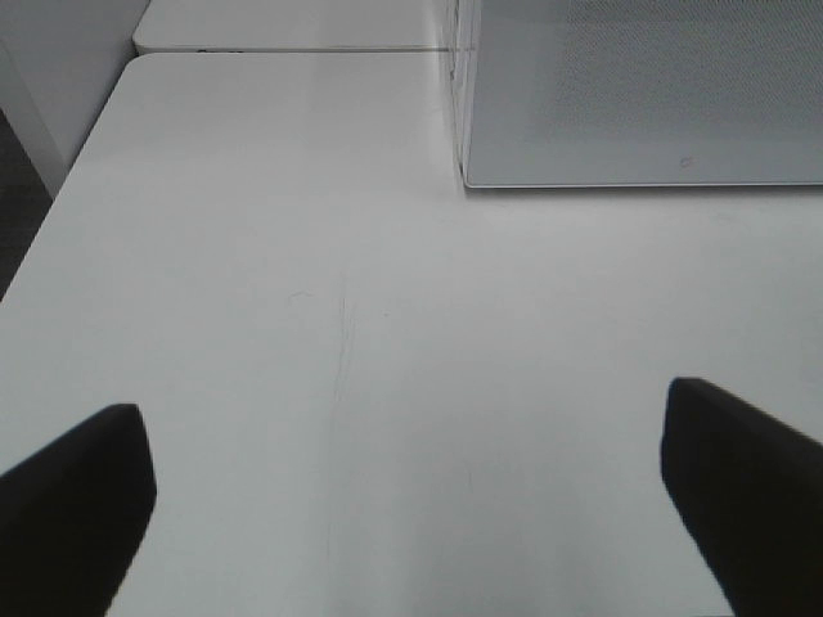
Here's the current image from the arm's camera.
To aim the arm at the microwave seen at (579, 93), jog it 5in to the right and 1in up.
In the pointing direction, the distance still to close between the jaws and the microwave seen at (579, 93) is 15in.
